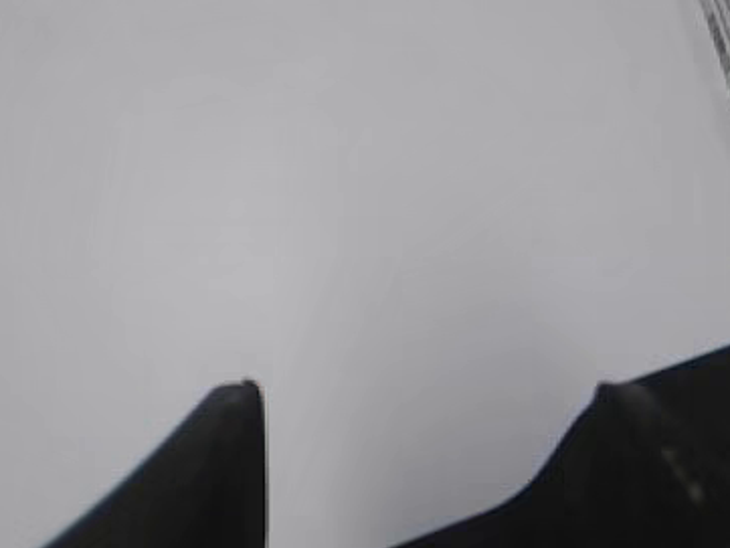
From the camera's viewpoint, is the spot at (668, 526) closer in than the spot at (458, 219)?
yes
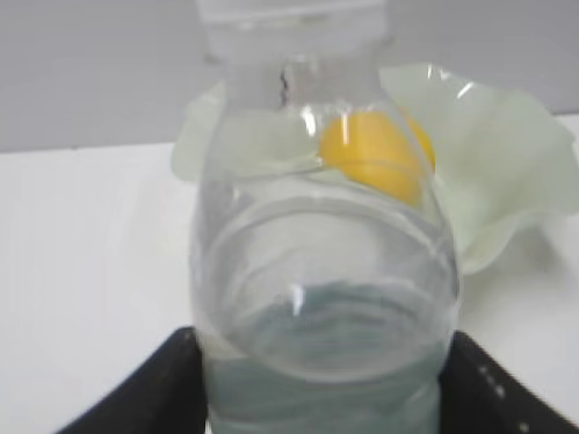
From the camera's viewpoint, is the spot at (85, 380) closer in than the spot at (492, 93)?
yes
